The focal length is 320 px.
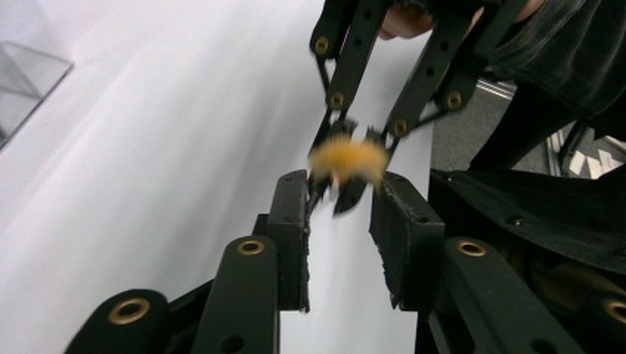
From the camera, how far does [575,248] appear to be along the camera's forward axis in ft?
1.022

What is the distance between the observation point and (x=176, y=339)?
61 millimetres

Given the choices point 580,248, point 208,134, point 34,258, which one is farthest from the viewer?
point 580,248

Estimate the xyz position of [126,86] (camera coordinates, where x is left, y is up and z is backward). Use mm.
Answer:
(153, 75, -261)

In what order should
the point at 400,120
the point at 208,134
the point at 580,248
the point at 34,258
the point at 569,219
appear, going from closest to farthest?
the point at 400,120 → the point at 34,258 → the point at 208,134 → the point at 580,248 → the point at 569,219

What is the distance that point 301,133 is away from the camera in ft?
0.912

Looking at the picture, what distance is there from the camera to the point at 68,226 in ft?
0.678

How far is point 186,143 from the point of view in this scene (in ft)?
0.820

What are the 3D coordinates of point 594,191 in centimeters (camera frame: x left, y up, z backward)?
(-34.3, -1.7, -38.8)

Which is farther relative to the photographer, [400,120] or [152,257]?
[152,257]

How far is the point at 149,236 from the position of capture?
8.45 inches

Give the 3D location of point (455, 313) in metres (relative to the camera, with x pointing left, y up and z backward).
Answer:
(-0.030, -0.029, -0.068)

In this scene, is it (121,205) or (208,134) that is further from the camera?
(208,134)

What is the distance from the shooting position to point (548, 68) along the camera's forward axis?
27.2 cm

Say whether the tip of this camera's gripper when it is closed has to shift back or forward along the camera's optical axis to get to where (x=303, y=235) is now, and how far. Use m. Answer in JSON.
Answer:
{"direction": "back", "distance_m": 0.035}

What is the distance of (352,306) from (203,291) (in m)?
0.176

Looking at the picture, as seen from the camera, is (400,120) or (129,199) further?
(129,199)

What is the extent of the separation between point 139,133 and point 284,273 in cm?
21.8

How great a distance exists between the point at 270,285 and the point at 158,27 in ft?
1.030

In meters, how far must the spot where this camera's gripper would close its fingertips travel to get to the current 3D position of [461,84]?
0.069

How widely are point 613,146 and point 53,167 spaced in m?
2.191

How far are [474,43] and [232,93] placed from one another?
0.677ft

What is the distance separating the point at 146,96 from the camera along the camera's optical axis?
261 millimetres

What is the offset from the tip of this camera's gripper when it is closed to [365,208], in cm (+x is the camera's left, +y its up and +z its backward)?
(-3.3, -1.8, -14.6)

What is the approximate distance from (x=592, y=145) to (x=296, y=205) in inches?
80.24

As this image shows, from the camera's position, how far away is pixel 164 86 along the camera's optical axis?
0.882 feet

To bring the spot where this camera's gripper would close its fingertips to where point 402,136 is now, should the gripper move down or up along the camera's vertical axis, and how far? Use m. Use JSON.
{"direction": "up", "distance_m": 0.025}
